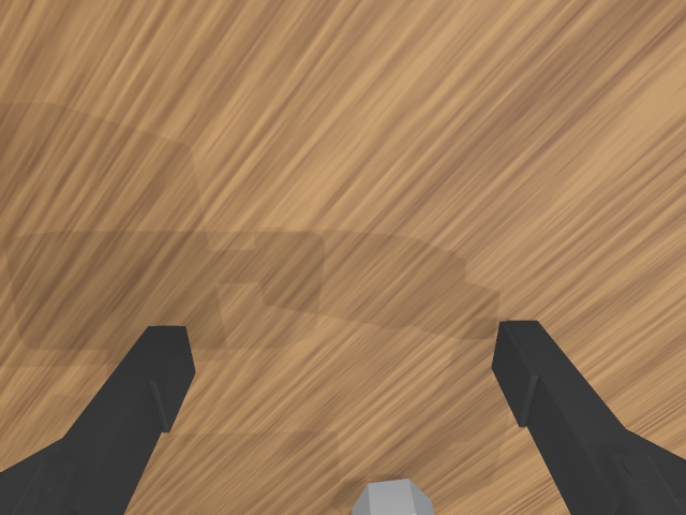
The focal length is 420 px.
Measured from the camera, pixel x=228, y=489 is 152 millimetres away.
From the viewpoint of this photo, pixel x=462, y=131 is 103 millimetres away.
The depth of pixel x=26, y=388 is 131 millimetres.
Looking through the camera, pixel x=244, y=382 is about 132 millimetres away.
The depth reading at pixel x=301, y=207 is 109 millimetres.
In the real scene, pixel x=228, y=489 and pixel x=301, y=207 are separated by 109 millimetres, point to point.
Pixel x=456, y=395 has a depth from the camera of 137 millimetres.
